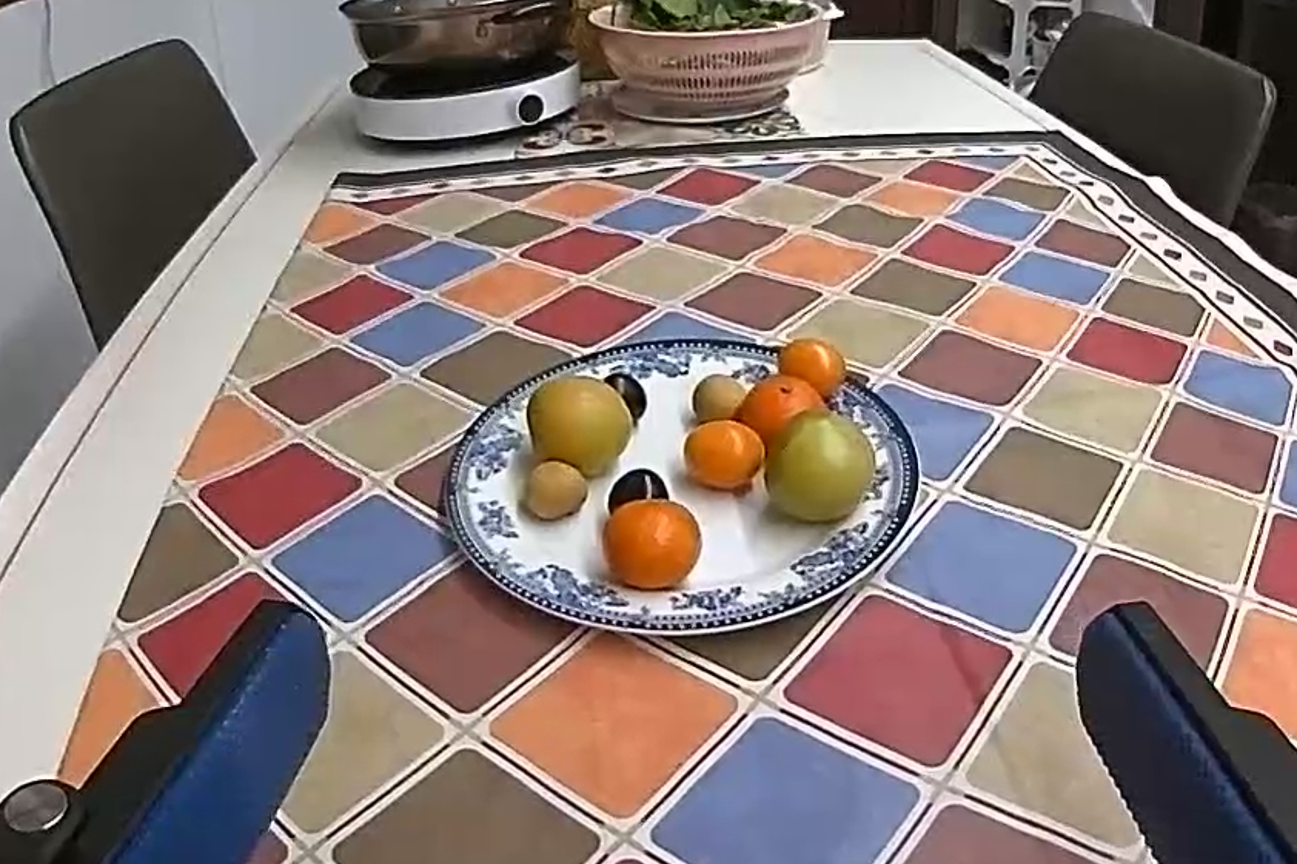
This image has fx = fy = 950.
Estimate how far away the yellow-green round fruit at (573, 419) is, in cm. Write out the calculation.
Physical size ~ 4.9 cm
Opposite edges: (528, 402), (627, 441)
Apparent size = sqrt((627 - 528)**2 + (441 - 402)**2) = 106 px
Distance = focal length * physical size / apparent size = 950 * 4.9 / 106 = 43.9 cm
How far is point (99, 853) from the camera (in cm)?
6.2
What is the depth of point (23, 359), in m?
1.097
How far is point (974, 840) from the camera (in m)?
0.272
